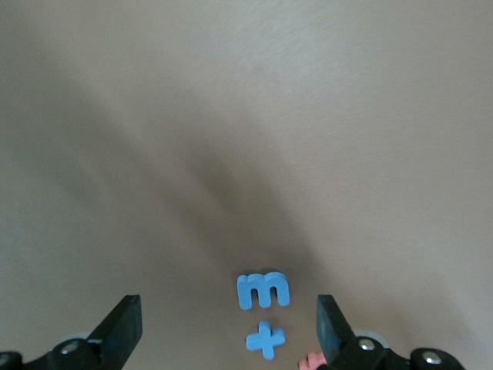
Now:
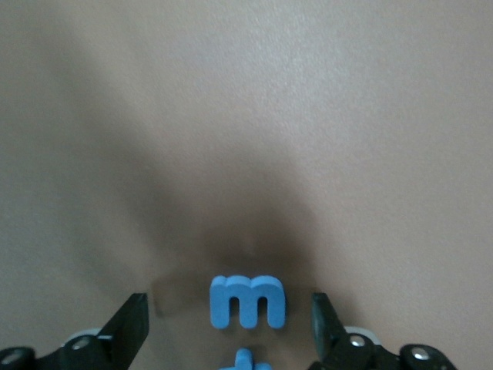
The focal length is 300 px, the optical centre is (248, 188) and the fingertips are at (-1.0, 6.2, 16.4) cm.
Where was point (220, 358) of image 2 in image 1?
[248, 327]
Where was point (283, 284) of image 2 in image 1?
[287, 276]
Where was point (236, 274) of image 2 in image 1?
[253, 273]
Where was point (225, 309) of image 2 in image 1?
[248, 297]
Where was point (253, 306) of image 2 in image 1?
[267, 293]
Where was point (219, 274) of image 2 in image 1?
[241, 273]
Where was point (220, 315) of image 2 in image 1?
[245, 301]
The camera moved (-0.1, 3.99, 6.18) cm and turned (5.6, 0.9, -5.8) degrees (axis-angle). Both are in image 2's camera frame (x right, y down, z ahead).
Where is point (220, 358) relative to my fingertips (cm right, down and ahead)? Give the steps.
Same point in image 1: (248, 327)
Lens distortion: small
Corrected for the turn = (248, 327) rotated by (-5.6, -0.9, 5.8) degrees = (227, 363)
Parallax in x = 227 - 220 = 7 px, too small to triangulate
Depth ≈ 15.7 cm
Right of the camera = (x - centre x) * depth / focal length = (220 - 248) * 15.7 / 300 = -1.5 cm
Down from the camera = (y - centre y) * depth / focal length = (358 - 188) * 15.7 / 300 = 8.9 cm
Offset = (right, down, depth) - fingertips = (-1.5, 8.9, 15.7) - (-1.0, 6.2, 16.4) = (-0.5, 2.7, -0.7) cm
Would the fingertips close on that exact spot? no
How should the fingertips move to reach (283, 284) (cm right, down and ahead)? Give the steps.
Same point in image 1: (287, 276)
Lens distortion: small
Corrected for the turn = (287, 276) rotated by (-5.6, -0.9, 5.8) degrees = (273, 312)
Parallax in y = 312 - 284 = 28 px
Pixels from centre = 312 - 188 = 124 px
Depth = (focal length * move down - pixels from centre * move ahead) / parallax = (300 * 3.99 - 124 * 6.18) / 28 = (1197 - 766.32) / 28 = 430.68 / 28 = 15.4 cm
Right of the camera = (x - centre x) * depth / focal length = (283 - 248) * 15.4 / 300 = 1.8 cm
Down from the camera = (y - centre y) * depth / focal length = (284 - 188) * 15.4 / 300 = 4.9 cm
Offset = (right, down, depth) - fingertips = (1.8, 4.9, 15.4) - (-1.0, 6.2, 16.4) = (2.8, -1.3, -1.0) cm
Would the fingertips close on that exact spot? maybe
